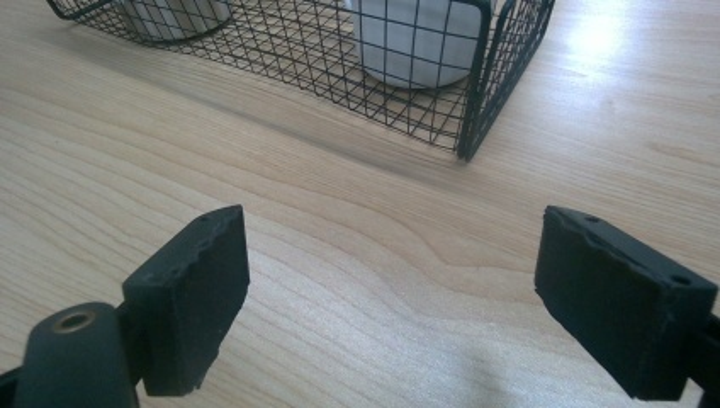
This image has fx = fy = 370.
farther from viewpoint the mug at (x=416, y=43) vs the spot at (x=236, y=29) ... spot at (x=236, y=29)
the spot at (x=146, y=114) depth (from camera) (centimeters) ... 23.1
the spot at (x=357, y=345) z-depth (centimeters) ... 13.5
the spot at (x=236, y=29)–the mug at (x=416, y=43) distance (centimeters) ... 16.9
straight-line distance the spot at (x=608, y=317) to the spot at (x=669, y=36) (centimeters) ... 27.2
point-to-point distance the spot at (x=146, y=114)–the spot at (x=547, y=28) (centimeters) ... 28.0
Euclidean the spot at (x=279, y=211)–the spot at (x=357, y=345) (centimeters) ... 7.3
